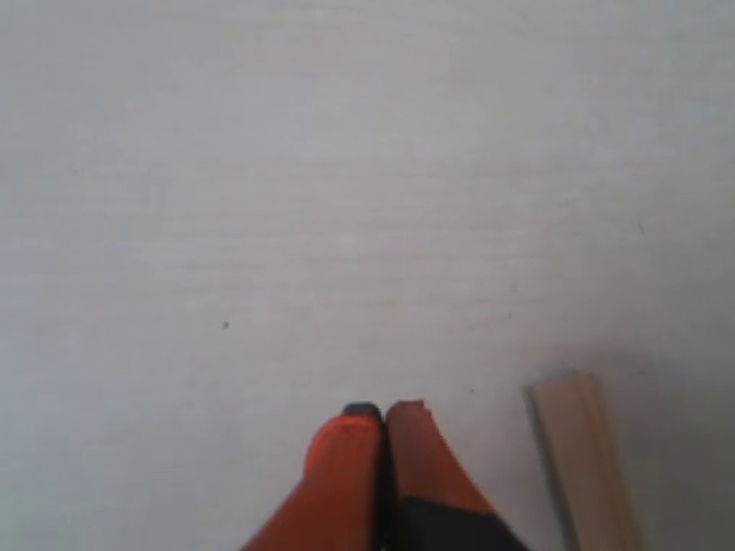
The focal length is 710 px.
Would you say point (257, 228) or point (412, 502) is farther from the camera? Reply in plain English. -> Between point (257, 228) and point (412, 502), the object deeper in the scene is point (257, 228).
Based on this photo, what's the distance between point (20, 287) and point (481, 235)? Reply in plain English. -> In the real scene, point (20, 287) and point (481, 235) are separated by 0.129 m, point to point.
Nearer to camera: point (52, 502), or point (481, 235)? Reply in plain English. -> In the depth comparison of point (52, 502) and point (481, 235), the closer one is point (52, 502).
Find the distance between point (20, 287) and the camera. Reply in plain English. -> From the lens, point (20, 287) is about 0.189 m away.
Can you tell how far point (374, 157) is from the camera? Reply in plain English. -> In this image, the depth of point (374, 157) is roughly 0.210 m.
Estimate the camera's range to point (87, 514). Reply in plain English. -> The camera is separated from point (87, 514) by 0.188 m.
